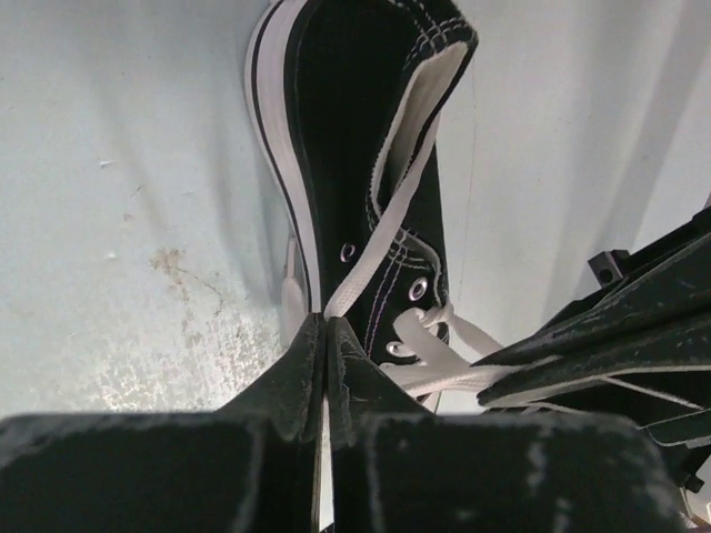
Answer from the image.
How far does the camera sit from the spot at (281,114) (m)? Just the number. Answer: 0.153
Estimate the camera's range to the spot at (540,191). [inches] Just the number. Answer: 12.8
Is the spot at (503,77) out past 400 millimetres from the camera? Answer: No
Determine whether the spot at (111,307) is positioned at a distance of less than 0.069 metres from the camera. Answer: No
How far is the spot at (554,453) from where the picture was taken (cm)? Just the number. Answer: 3.3
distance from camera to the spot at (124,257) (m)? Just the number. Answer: 0.164
